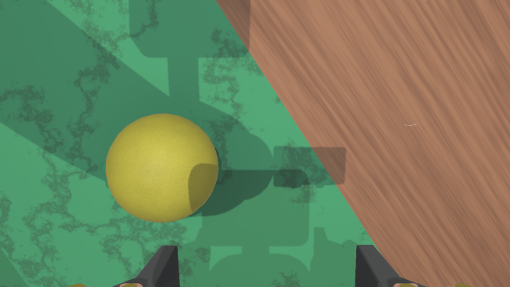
fingertips—the ball seen at x=162, y=168 distance?
8.1 cm
Work out where to send the fingers, relative to themselves, to reach the surface at x=425, y=164.
right: 11.5 cm / up: 0.9 cm / forward: 12.4 cm
Measure the sideways offset of the surface at x=25, y=225 from the jaws.
left: 18.0 cm
Which way must you shift to be aligned with the surface at x=319, y=105: left or right?
right
How far forward must the end effector still travel before its fingertips draw even with the surface at x=25, y=225?
11.9 cm
